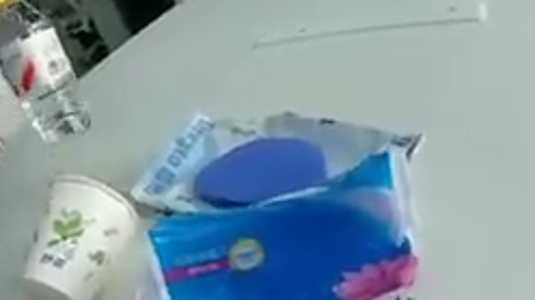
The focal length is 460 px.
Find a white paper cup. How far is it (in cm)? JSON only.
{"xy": [89, 225], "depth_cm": 29.1}
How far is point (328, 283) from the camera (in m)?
0.188
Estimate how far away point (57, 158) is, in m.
0.559
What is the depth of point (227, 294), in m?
0.215
